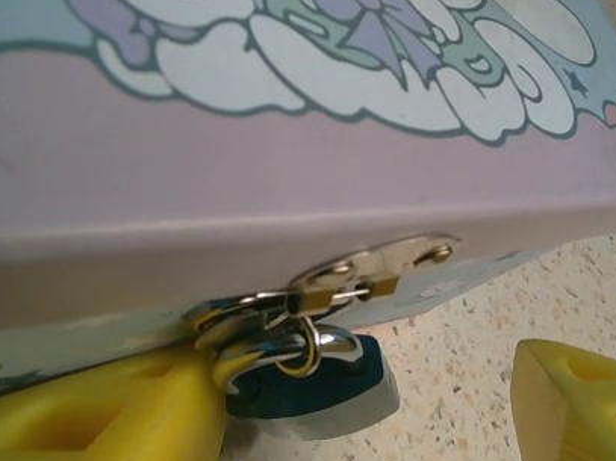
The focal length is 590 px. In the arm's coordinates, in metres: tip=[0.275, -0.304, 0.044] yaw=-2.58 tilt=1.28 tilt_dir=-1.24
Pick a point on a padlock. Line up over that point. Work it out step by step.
Padlock: pixel (315, 384)
Going straight down, the gripper lands at: (261, 421)
Error right in the image ≈ -0.011 m (as if seen from straight overhead; perspective puts the point's pixel right of the landing spot)
Error up in the image ≈ -0.006 m (as if seen from straight overhead; perspective puts the point's pixel above the landing spot)
Image right, in the arm's axes = (cos(yaw), sin(yaw)) = (cos(-2.58), sin(-2.58)) = (-0.846, -0.533)
Image up, in the arm's axes = (-sin(yaw), cos(yaw)) = (0.533, -0.846)
Move = error right * image right + error up * image up = -0.011 * (-0.846, -0.533) + (-0.006) * (0.533, -0.846) = (0.006, 0.011) m
Goal = tip + move = (0.275, -0.304) + (0.006, 0.011) = (0.281, -0.293) m
Length of the move = sqrt(0.006^2 + 0.011^2) = 0.013 m
Already lined up (within 0.02 m)? 0.013 < 0.02, so yes
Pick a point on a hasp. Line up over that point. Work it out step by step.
Hasp: pixel (383, 263)
Going straight down, the gripper lands at: (261, 421)
Error right in the image ≈ -0.020 m (as if seen from straight overhead; perspective puts the point's pixel right of the landing spot)
Error up in the image ≈ -0.002 m
Image right, in the arm's axes = (cos(yaw), sin(yaw)) = (cos(-2.58), sin(-2.58)) = (-0.846, -0.533)
Image up, in the arm's axes = (-sin(yaw), cos(yaw)) = (0.533, -0.846)
Move = error right * image right + error up * image up = -0.020 * (-0.846, -0.533) + (-0.002) * (0.533, -0.846) = (0.016, 0.012) m
Goal = tip + move = (0.275, -0.304) + (0.016, 0.012) = (0.291, -0.292) m
Length of the move = sqrt(0.016^2 + 0.012^2) = 0.02000 m
Already lined up (within 0.02 m)? 0.02000 >= 0.02, so no
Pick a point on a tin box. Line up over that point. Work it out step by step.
Tin box: pixel (179, 170)
Going straight down, the gripper lands at: (261, 421)
Error right in the image ≈ -0.048 m
Error up in the image ≈ -0.010 m (as if seen from straight overhead; perspective puts the point's pixel above the landing spot)
Image right, in the arm's axes = (cos(yaw), sin(yaw)) = (cos(-2.58), sin(-2.58)) = (-0.846, -0.533)
Image up, in the arm's axes = (-sin(yaw), cos(yaw)) = (0.533, -0.846)
Move = error right * image right + error up * image up = -0.048 * (-0.846, -0.533) + (-0.010) * (0.533, -0.846) = (0.035, 0.034) m
Goal = tip + move = (0.275, -0.304) + (0.035, 0.034) = (0.310, -0.270) m
Length of the move = sqrt(0.035^2 + 0.034^2) = 0.049 m
Already lined up (within 0.02 m)? 0.049 >= 0.02, so no
